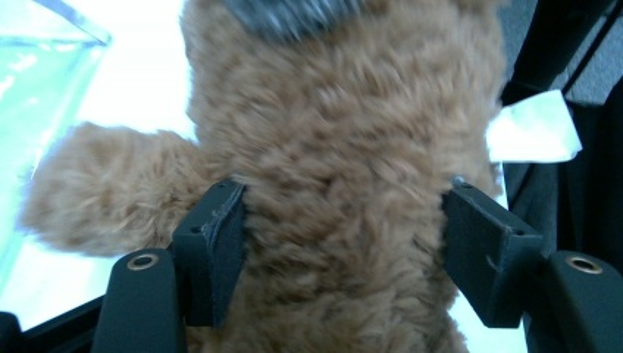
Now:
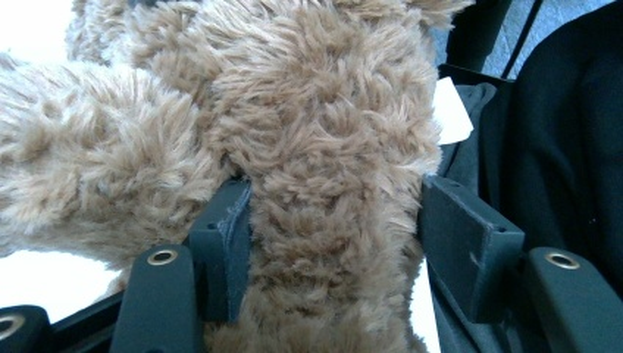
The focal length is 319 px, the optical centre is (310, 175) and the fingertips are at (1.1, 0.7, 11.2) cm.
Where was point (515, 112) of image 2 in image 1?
[606, 137]
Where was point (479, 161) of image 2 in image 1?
[559, 187]
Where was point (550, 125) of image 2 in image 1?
out of view
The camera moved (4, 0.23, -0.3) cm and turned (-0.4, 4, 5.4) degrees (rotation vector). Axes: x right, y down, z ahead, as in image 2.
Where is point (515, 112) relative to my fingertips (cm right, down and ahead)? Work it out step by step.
Match in image 1: (606, 137)
Lens distortion: small
Corrected for the turn = (606, 137) rotated by (0.4, -4, -5.4) degrees = (563, 112)
Disparity in x = 563 - 515 = 48 px
Pixels from centre = 563 - 310 = 253 px
Depth = (focal length × move right - pixels from centre × move ahead) / disparity = (319 × 4 - 253 × (-0.3)) / 48 = (1276 - (-75.9)) / 48 = 1351.9 / 48 = 28.2 cm
Right of the camera ≈ 18.3 cm
Down from the camera ≈ -5.7 cm
Offset = (right, down, depth) - fingertips = (18.3, -5.7, 28.2) - (1.1, 0.7, 11.2) = (17.2, -6.4, 17.0) cm
Between the fingers? no
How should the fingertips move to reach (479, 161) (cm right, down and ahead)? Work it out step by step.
Match in image 1: (559, 187)
Lens distortion: small
Corrected for the turn = (559, 187) rotated by (0.4, -4, -5.4) degrees = (525, 163)
Disparity in x = 525 - 479 = 46 px
Pixels from centre = 525 - 310 = 215 px
Depth = (focal length × move right - pixels from centre × move ahead) / disparity = (319 × 4 - 215 × (-0.3)) / 46 = (1276 - (-64.5)) / 46 = 1340.5 / 46 = 29.1 cm
Right of the camera ≈ 15.6 cm
Down from the camera ≈ -1.4 cm
Offset = (right, down, depth) - fingertips = (15.6, -1.4, 29.1) - (1.1, 0.7, 11.2) = (14.5, -2.1, 17.9) cm
Between the fingers? no
